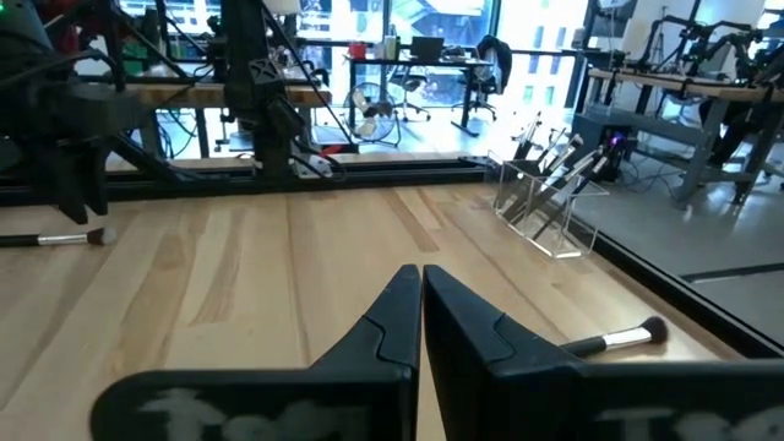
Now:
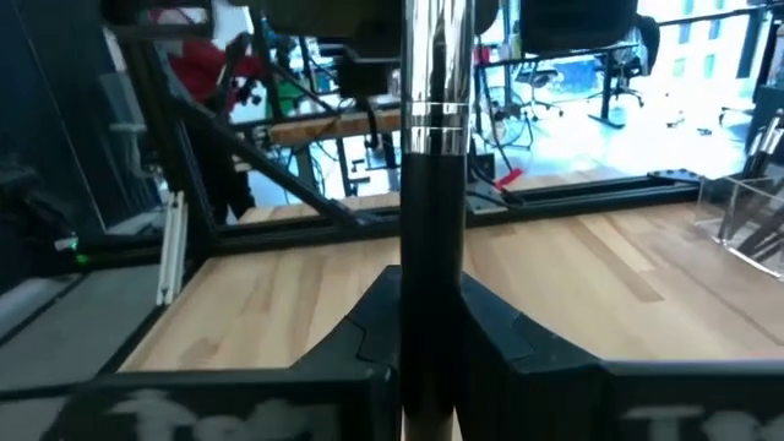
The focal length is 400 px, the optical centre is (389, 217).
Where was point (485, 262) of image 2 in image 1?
[299, 219]
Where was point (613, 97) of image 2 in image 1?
[472, 109]
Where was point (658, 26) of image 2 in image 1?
[511, 52]
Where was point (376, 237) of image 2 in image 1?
[200, 195]
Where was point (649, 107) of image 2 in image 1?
[500, 121]
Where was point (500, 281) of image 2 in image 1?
[308, 234]
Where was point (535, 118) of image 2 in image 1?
[406, 119]
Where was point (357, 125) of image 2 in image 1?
[212, 97]
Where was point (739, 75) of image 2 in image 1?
[566, 105]
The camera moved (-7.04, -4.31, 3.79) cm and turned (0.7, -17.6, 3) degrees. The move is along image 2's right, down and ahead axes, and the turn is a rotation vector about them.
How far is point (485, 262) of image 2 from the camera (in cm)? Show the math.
Match in image 1: (299, 219)
Lens distortion: small
Without the rotation = (299, 219) rotated by (-0.7, 17.6, -3) degrees = (424, 225)
Disparity in x = 424 - 485 = -61 px
Pixels from centre = 424 - 389 = 35 px
Depth = (focal length · move right - pixels from centre · move ahead) / disparity = (400 · (-7.04) - 35 · 3.79) / (-61) = (-2816 - 132.65) / (-61) = -2948.65 / (-61) = 48.3 cm
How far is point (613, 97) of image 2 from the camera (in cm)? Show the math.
Match in image 1: (472, 109)
Lens distortion: small
Without the rotation = (472, 109) rotated by (-0.7, 17.6, -3) degrees = (606, 93)
Disparity in x = 606 - 613 = -7 px, too small to triangulate
Depth ≈ 406.7 cm
